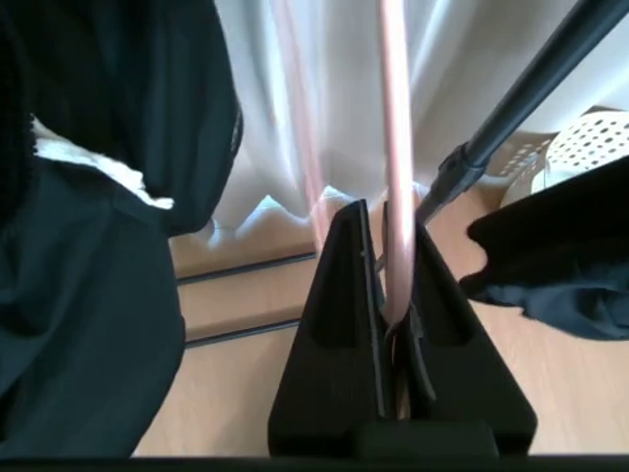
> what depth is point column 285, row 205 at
It's 45.2 in away.
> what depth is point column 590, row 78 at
It's 27.5 in away.
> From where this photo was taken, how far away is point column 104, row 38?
Roughly 11.7 in from the viewpoint.
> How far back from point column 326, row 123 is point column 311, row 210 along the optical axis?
It's 14.6 in deeper.
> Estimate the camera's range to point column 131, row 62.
About 12.6 in from the camera.
